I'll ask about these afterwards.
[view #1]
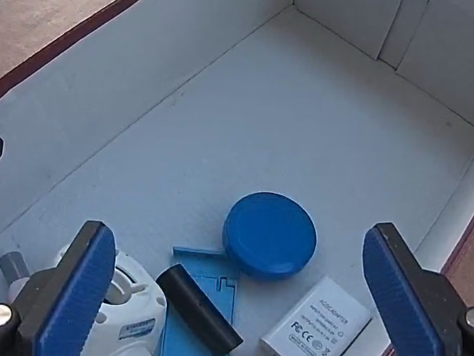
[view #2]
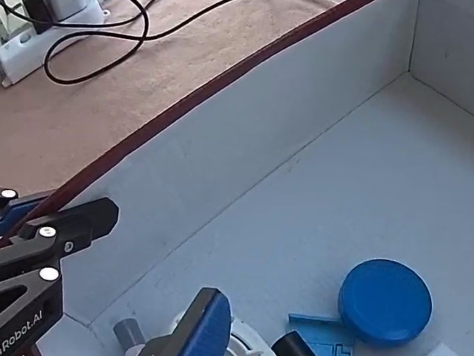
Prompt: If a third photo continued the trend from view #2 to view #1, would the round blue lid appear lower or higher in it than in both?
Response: Higher

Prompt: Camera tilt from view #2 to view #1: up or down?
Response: Down

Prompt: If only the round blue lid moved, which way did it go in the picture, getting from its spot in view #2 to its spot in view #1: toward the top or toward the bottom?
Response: Toward the top

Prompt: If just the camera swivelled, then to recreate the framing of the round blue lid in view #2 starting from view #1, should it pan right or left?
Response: Left

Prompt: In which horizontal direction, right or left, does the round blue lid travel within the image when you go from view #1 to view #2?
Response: Right

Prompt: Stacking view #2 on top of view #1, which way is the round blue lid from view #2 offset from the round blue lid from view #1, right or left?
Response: Right

